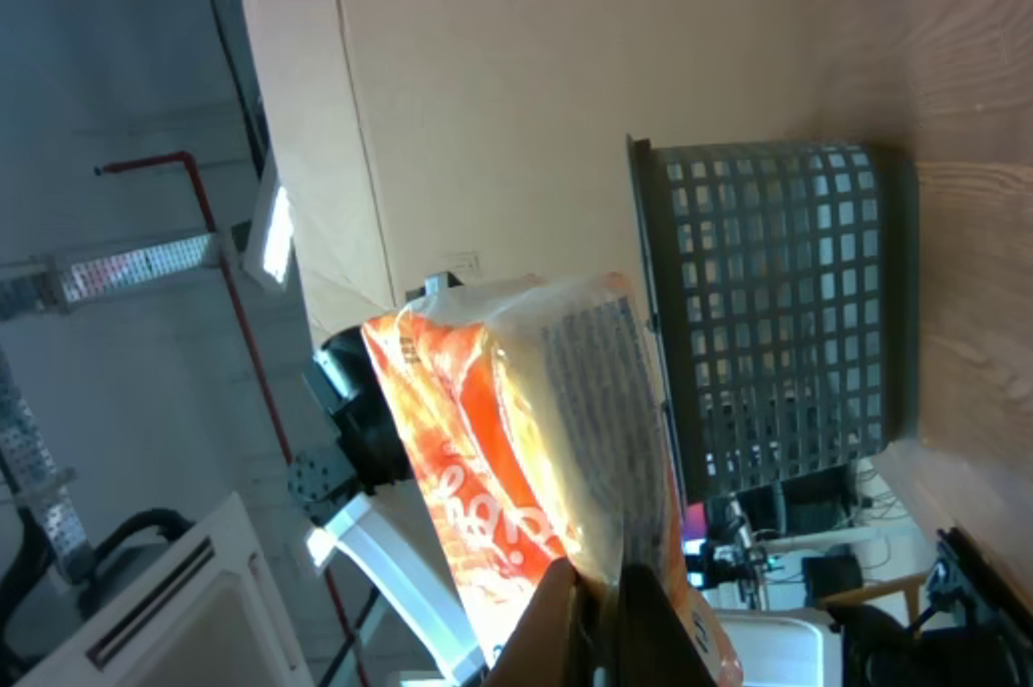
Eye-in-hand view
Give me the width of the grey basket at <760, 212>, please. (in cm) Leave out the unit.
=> 24.2
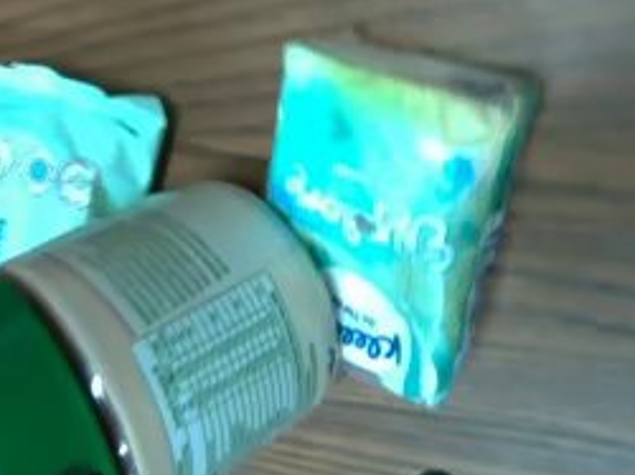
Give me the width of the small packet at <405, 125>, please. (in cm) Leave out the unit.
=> 5.1
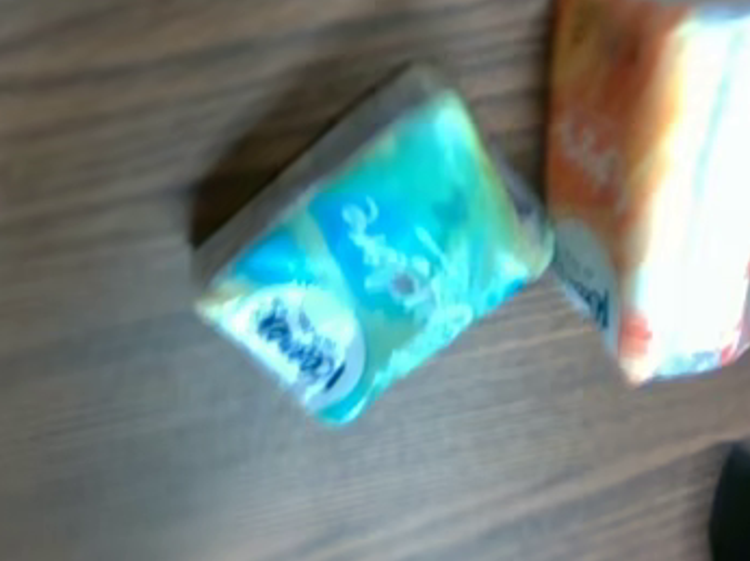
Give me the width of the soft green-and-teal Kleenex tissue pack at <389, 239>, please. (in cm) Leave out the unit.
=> 6.8
